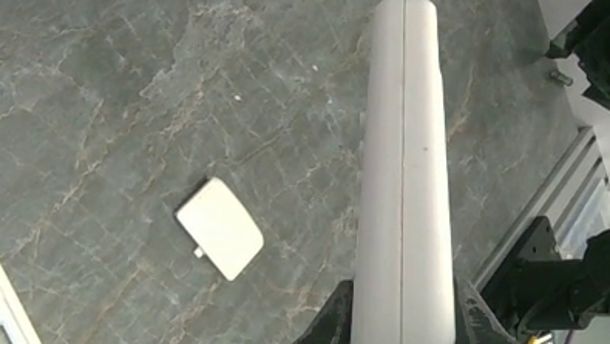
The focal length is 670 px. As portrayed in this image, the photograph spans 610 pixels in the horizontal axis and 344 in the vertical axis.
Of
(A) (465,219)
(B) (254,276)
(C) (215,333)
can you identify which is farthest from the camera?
(A) (465,219)

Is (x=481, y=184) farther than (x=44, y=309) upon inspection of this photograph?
Yes

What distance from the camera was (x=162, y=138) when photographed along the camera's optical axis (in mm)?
357

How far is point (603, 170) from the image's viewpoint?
0.805 m

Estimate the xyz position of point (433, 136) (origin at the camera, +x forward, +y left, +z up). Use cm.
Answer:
(13.2, -2.6, 0.7)

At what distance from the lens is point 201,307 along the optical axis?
35.8cm

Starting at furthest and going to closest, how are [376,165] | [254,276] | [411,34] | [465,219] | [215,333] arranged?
[465,219], [254,276], [215,333], [411,34], [376,165]

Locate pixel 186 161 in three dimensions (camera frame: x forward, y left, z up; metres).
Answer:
(0.364, 0.060, 0.005)

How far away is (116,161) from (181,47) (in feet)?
0.246

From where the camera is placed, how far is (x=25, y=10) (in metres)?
0.317

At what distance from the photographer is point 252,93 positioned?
404 mm

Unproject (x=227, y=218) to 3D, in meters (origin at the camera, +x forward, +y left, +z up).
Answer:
(0.375, 0.040, -0.026)

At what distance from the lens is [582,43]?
620 millimetres

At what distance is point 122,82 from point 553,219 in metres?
0.493

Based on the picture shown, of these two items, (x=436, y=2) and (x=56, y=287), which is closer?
(x=56, y=287)

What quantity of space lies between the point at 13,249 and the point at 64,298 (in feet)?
0.100

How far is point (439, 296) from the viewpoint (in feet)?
0.346

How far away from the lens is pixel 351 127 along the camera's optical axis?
46.2 cm

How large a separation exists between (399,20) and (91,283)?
0.216m

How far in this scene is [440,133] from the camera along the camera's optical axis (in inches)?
5.34

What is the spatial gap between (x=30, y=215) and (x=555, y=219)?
0.535 metres

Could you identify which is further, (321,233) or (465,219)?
(465,219)

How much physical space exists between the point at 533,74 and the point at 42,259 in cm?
54.6
